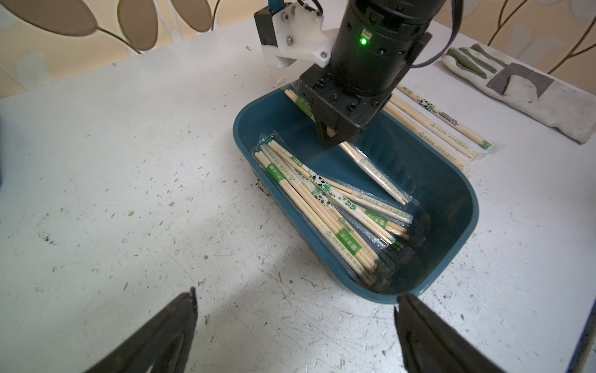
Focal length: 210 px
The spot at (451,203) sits 0.215 metres from the camera.
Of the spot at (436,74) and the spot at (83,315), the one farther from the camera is the spot at (436,74).
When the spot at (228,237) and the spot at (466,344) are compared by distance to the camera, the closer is the spot at (466,344).
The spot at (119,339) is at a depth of 0.186 metres.
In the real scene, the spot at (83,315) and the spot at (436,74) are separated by 0.597 metres, point to point.
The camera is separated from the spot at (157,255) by 0.222 metres.
